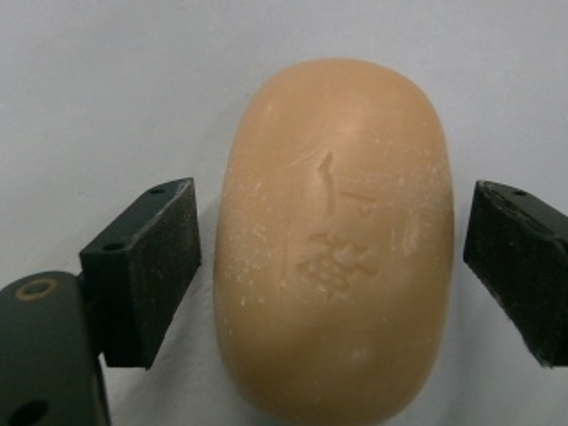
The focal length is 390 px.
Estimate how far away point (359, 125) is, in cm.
9.2
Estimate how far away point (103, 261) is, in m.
0.067
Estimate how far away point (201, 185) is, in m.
0.114
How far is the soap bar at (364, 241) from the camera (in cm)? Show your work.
Real span: about 5.1 cm
Edges: (217, 241), (451, 241)
Span in pixels = 451 - 217 = 234 px
Depth = focal length * real span / span in pixels = 390 * 5.1 / 234 = 8.5 cm
